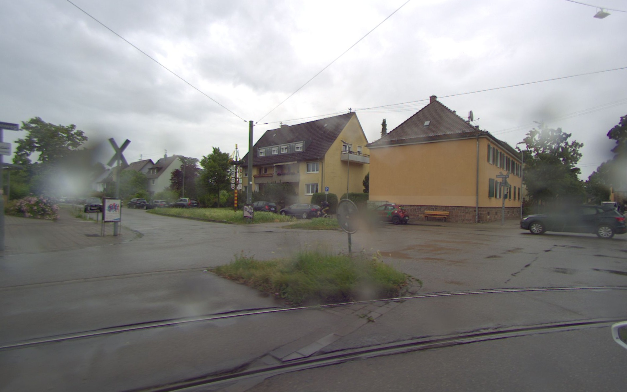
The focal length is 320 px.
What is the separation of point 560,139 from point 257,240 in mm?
46325

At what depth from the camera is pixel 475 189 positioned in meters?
25.4

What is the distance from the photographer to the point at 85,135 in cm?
4985

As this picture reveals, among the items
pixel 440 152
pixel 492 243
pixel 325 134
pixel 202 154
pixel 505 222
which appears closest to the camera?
pixel 492 243

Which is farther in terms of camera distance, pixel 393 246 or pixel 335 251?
pixel 393 246

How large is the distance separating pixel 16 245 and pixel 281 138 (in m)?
42.2

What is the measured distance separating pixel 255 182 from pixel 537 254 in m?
43.7

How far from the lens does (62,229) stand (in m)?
13.9

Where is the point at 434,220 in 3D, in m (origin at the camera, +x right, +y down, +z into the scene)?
(9.20, 1.64, 24.90)

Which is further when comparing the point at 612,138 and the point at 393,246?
the point at 612,138

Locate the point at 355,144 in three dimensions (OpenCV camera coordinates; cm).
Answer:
(557, -728, 4543)

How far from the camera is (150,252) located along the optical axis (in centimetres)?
878

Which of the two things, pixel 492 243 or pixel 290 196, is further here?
pixel 290 196

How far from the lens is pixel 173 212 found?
92.3 ft

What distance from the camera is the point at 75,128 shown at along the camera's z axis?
1923 inches

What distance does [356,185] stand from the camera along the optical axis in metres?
45.7

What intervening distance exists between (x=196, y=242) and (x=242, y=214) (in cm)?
1096

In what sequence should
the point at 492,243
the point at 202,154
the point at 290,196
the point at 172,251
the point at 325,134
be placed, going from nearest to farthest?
the point at 172,251 < the point at 492,243 < the point at 290,196 < the point at 325,134 < the point at 202,154

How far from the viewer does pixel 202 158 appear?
159 feet

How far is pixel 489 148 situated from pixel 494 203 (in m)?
5.18

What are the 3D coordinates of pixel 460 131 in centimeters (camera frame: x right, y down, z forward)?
(1173, -521, 2612)

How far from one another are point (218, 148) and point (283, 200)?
1648 cm

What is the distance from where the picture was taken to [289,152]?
4466cm
